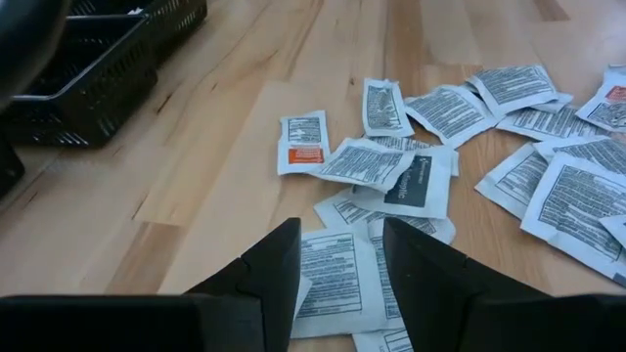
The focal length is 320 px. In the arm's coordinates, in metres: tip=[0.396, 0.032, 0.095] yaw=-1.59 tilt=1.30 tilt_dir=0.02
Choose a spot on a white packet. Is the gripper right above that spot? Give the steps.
White packet: pixel (385, 121)
Spot straight below the gripper: (351, 302)
Gap right in the picture ~ 0.035 m
Gap up in the picture ~ 0.119 m
Picture right, in the arm's axes = (cos(yaw), sin(yaw)) = (cos(-1.59), sin(-1.59)) = (-0.019, -1.000)
Picture up, in the arm's axes = (-sin(yaw), cos(yaw)) = (1.000, -0.019)
Move = gap right * picture right + gap up * picture up = 0.035 * (-0.019, -1.000) + 0.119 * (1.000, -0.019) = (0.118, -0.037) m
Goal = tip + move = (0.396, 0.032) + (0.118, -0.037) = (0.514, -0.005) m
Length of the move = sqrt(0.118**2 + (-0.037)**2) = 0.124 m
Lined up (within 0.02 m)? 0.124 >= 0.02, so no
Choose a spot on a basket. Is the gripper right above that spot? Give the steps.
Basket: pixel (79, 102)
Spot straight below the gripper: (351, 302)
Gap right in the picture ~ -0.155 m
Gap up in the picture ~ 0.106 m
Picture right, in the arm's axes = (cos(yaw), sin(yaw)) = (cos(-1.59), sin(-1.59)) = (-0.019, -1.000)
Picture up, in the arm's axes = (-sin(yaw), cos(yaw)) = (1.000, -0.019)
Move = gap right * picture right + gap up * picture up = -0.155 * (-0.019, -1.000) + 0.106 * (1.000, -0.019) = (0.109, 0.153) m
Goal = tip + move = (0.396, 0.032) + (0.109, 0.153) = (0.505, 0.185) m
Length of the move = sqrt(0.109**2 + 0.153**2) = 0.188 m
Lined up (within 0.02 m)? 0.188 >= 0.02, so no
